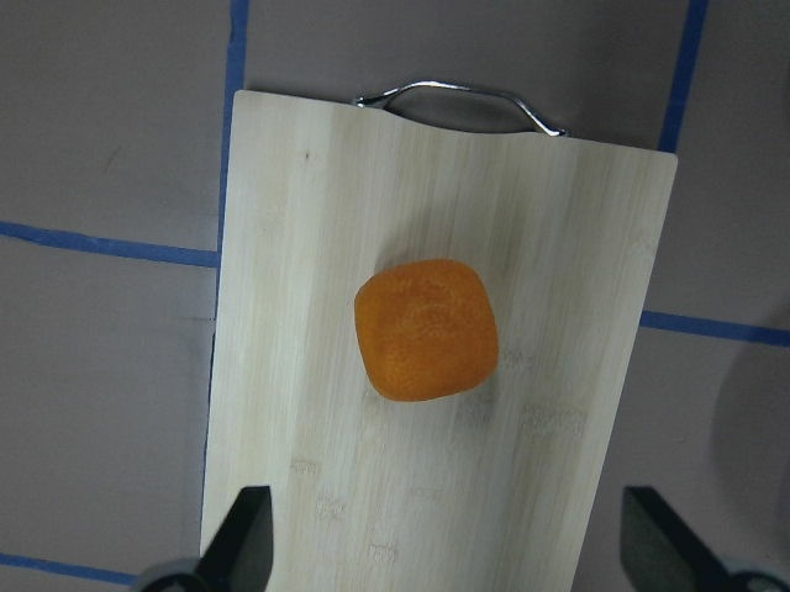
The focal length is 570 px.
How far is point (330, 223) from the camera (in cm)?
32.4
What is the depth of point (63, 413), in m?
0.372
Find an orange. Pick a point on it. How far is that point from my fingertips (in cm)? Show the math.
Where the fingertips would meet: pixel (442, 503), depth ≈ 16.0 cm
Orange: pixel (426, 326), depth ≈ 26.5 cm
Forward = object depth − fingertip depth = 26.5 − 16.0 = 10.5 cm
Right of the fingertips ≈ 0.1 cm
Down from the fingertips ≈ -4.5 cm
Distance = √(forward² + right² + down²) = √(10.5² + 0.1² + (-4.5)²) = 11.4 cm
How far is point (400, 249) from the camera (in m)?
0.324
